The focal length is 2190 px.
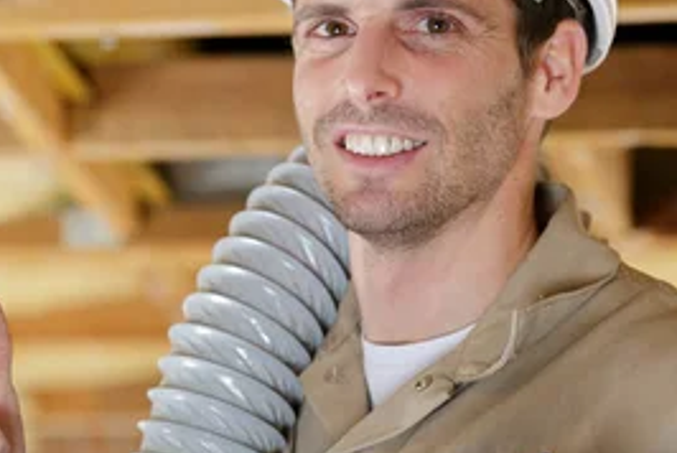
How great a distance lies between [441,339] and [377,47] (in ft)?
0.93

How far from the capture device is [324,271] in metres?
2.22

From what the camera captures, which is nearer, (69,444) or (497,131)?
(497,131)

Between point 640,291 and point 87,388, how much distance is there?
372 cm

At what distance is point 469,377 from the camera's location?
1946mm

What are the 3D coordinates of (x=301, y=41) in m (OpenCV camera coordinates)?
(-0.04, -0.18, 2.10)

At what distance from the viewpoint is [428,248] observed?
2.07 metres

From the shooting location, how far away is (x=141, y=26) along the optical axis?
3.24m

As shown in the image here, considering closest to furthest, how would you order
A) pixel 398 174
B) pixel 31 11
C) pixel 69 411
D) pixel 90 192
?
pixel 398 174 < pixel 31 11 < pixel 90 192 < pixel 69 411

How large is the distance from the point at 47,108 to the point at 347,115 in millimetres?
1697

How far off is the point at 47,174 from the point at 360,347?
206 cm

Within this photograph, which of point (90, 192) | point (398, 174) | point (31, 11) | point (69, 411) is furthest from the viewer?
point (69, 411)

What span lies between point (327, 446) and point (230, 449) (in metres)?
0.10

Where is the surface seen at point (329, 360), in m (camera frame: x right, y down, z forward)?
(-0.01, 0.13, 2.14)

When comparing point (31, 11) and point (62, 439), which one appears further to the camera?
point (62, 439)

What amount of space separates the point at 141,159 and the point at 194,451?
1.94 meters

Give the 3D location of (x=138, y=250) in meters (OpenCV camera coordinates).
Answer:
(-0.39, 0.05, 4.30)

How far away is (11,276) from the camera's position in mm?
4686

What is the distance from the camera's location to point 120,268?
445 centimetres

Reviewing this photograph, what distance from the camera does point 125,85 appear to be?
3.76m

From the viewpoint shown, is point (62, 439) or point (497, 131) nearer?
point (497, 131)

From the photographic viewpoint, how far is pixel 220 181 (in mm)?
4352

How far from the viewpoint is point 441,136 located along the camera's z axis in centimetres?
202
